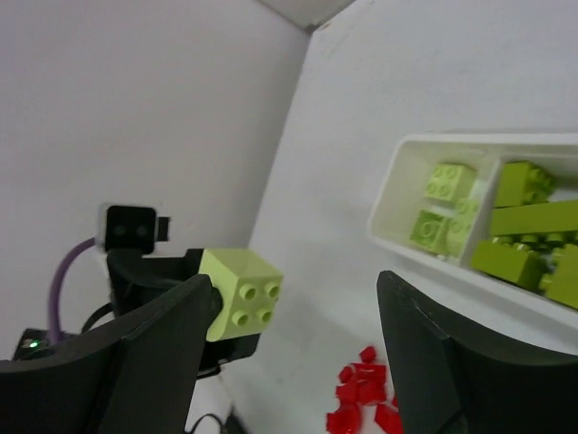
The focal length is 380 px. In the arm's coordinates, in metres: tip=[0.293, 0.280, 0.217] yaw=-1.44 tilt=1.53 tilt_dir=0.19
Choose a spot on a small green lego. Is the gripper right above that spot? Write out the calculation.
Small green lego: pixel (246, 281)
Spot straight below the gripper: (553, 359)
Error right in the picture ~ -0.047 m
Error up in the picture ~ 0.021 m
Picture right, in the arm's axes = (cos(yaw), sin(yaw)) = (cos(-1.44), sin(-1.44)) = (0.130, -0.991)
Picture up, in the arm's axes = (-sin(yaw), cos(yaw)) = (0.991, 0.130)
Move = error right * picture right + error up * picture up = -0.047 * (0.130, -0.991) + 0.021 * (0.991, 0.130) = (0.015, 0.049) m
Goal = tip + move = (0.293, 0.280) + (0.015, 0.049) = (0.308, 0.329) m
Distance to move = sqrt(0.015**2 + 0.049**2) = 0.051 m
Lined up (within 0.02 m)? 0.051 >= 0.02, so no
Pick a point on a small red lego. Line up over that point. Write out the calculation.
Small red lego: pixel (345, 420)
Spot straight below the gripper: (553, 359)
Error right in the picture ~ -0.198 m
Error up in the picture ~ -0.008 m
Picture right, in the arm's axes = (cos(yaw), sin(yaw)) = (cos(-1.44), sin(-1.44)) = (0.130, -0.991)
Picture up, in the arm's axes = (-sin(yaw), cos(yaw)) = (0.991, 0.130)
Move = error right * picture right + error up * picture up = -0.198 * (0.130, -0.991) + (-0.008) * (0.991, 0.130) = (-0.034, 0.195) m
Goal = tip + move = (0.293, 0.280) + (-0.034, 0.195) = (0.259, 0.475) m
Distance to move = sqrt((-0.034)**2 + 0.195**2) = 0.198 m
Lined up before moving (within 0.02 m)? 0.198 >= 0.02, so no
